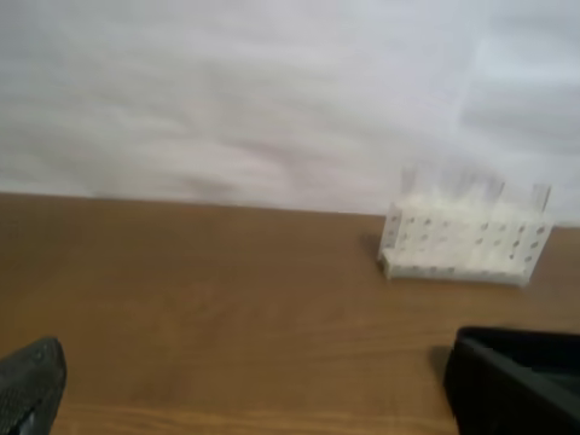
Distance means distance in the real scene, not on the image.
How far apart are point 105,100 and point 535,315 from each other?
24.70 inches

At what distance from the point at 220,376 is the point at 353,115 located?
16.42 inches

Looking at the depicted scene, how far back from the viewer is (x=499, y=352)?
36.6 centimetres

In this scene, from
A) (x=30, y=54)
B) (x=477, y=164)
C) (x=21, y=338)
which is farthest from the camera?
(x=477, y=164)

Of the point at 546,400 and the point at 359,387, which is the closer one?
the point at 546,400

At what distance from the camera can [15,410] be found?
0.250ft

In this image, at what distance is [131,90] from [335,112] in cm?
30.4

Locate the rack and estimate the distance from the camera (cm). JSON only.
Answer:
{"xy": [464, 236], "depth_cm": 46.0}

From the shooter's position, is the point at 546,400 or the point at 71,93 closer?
the point at 546,400

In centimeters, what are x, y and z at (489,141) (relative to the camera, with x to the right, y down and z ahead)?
(30.3, -11.6, 62.5)

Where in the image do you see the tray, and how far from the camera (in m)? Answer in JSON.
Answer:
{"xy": [551, 351], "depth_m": 0.367}

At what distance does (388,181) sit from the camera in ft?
2.10

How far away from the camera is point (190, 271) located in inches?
18.39

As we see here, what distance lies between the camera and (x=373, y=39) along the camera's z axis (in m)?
0.55

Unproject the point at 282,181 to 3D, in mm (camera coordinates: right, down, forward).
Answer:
(-14, -57, 631)

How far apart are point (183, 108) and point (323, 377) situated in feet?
1.39

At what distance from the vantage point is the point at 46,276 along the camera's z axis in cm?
42.7

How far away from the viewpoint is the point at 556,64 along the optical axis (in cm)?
58.4

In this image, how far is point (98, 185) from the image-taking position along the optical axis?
61.8 centimetres
